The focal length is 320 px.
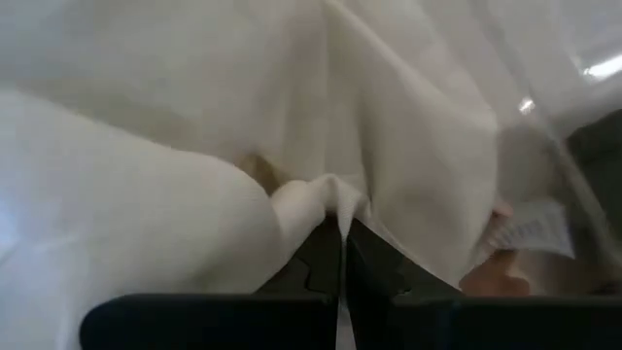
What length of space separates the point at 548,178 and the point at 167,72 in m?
0.196

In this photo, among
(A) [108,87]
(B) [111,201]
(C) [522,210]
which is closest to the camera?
(B) [111,201]

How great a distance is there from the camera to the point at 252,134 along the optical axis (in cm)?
13.5

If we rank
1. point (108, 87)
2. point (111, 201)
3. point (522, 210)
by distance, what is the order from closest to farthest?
point (111, 201)
point (108, 87)
point (522, 210)

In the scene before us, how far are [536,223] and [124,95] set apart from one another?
0.203 meters

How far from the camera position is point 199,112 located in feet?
0.434

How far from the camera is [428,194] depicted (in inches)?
5.40

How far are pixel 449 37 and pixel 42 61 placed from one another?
0.188 m

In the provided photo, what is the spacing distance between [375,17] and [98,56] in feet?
0.414

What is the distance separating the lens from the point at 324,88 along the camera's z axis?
0.474 ft

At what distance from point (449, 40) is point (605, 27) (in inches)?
3.47

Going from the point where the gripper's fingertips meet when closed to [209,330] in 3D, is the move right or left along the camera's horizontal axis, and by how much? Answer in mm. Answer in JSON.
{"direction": "left", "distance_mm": 22}

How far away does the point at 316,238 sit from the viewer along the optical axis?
0.280ft

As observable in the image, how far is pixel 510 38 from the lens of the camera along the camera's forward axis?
6.59 inches

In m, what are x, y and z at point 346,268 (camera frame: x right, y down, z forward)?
(0.009, 0.026, 0.089)

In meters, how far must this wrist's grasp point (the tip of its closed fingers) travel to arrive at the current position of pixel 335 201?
0.011

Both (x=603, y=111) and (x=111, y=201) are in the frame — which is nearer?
(x=111, y=201)

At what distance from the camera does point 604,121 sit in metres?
0.165

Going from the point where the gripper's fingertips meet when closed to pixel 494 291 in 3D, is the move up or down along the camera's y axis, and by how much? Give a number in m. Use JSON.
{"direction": "down", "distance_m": 0.035}

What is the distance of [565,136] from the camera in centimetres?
16.8

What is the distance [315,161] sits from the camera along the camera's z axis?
139mm

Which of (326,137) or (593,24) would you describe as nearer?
(326,137)

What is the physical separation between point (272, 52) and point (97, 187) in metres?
0.086

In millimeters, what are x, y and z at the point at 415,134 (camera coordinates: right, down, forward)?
(44, -19, 136)

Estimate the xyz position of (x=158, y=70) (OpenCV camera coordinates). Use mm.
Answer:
(-66, -46, 133)

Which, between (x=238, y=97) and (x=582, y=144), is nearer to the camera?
(x=238, y=97)

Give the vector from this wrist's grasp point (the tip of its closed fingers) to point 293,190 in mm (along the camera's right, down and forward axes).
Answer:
(-17, -15, 3)
